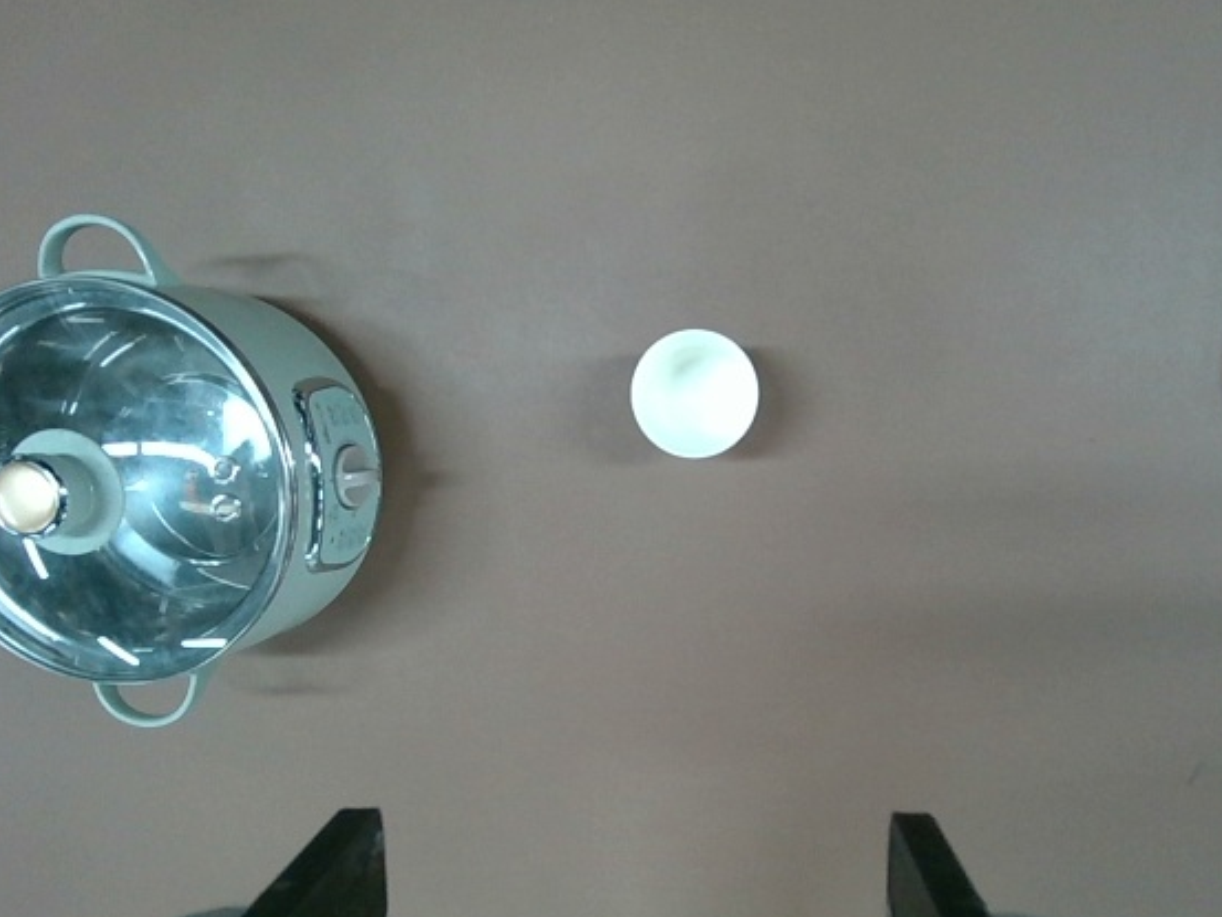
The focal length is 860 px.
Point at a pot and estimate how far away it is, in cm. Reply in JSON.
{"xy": [180, 471], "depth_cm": 55.5}
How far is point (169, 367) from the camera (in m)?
0.536
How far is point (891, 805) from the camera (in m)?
0.638
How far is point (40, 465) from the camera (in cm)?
44.7
